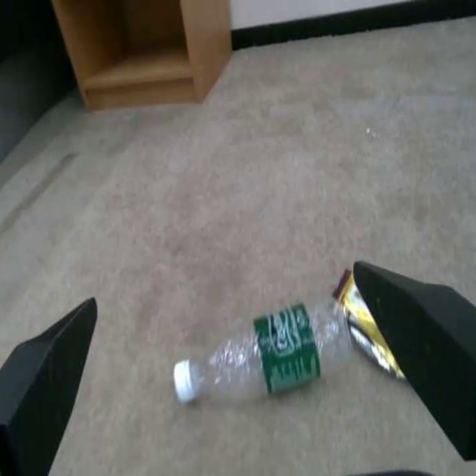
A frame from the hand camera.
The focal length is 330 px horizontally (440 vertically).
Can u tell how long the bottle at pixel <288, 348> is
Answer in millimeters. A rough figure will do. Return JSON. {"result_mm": 176}
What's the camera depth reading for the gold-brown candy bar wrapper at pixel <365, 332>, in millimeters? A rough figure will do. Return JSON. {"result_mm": 339}
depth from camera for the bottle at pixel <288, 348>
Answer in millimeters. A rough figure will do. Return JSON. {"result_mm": 303}
